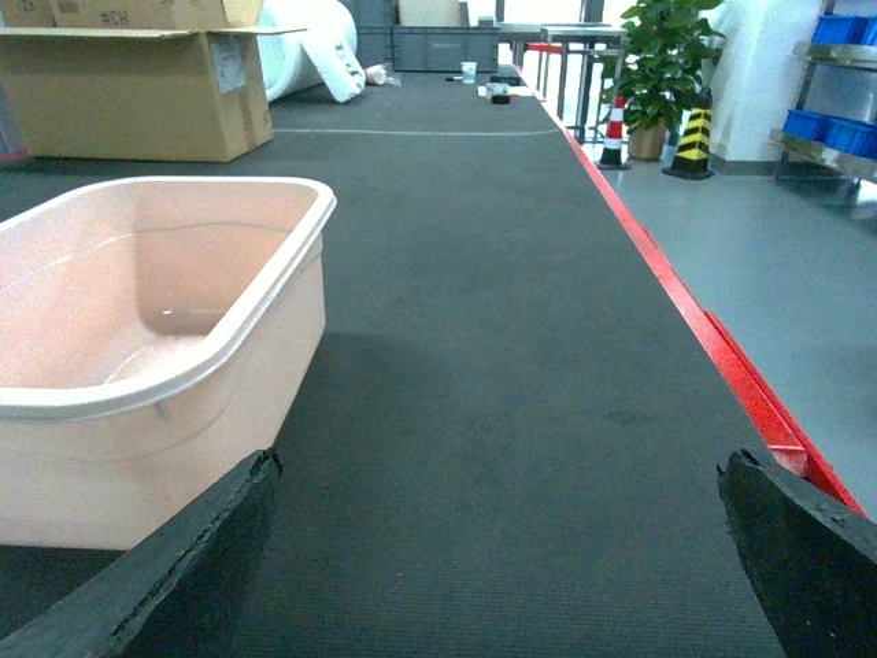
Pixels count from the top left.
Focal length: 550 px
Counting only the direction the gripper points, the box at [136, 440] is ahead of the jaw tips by 121 mm.
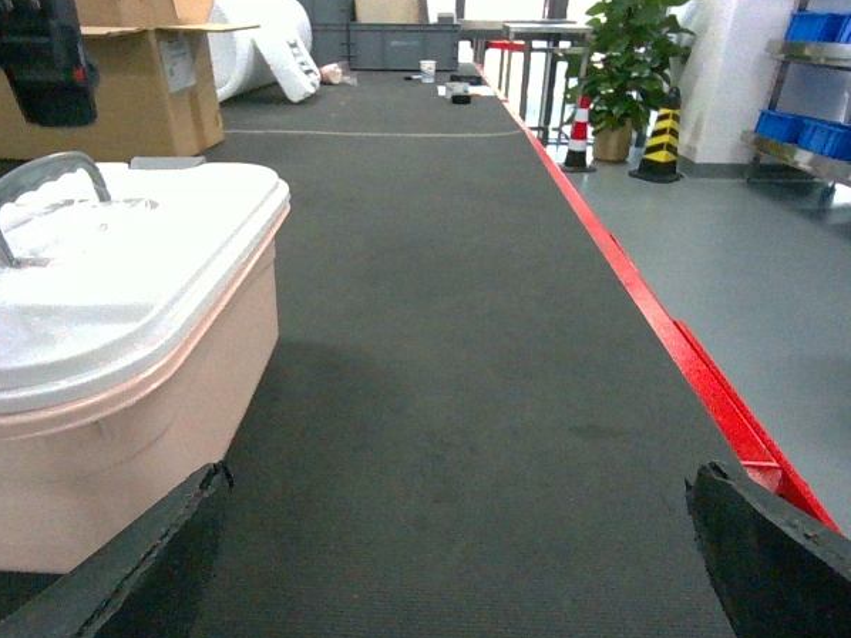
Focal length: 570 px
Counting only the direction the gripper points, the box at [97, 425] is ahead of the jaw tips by 123 mm.
